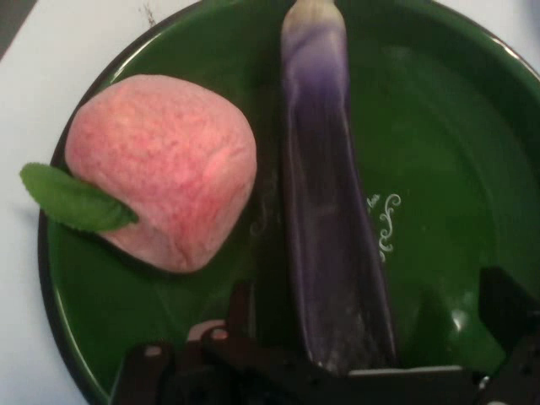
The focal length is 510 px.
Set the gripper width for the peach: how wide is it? 6.9 centimeters
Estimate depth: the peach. 17.4 centimeters
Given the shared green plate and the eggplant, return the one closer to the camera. the eggplant
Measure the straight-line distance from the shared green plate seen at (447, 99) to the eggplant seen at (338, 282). 11.5 centimeters
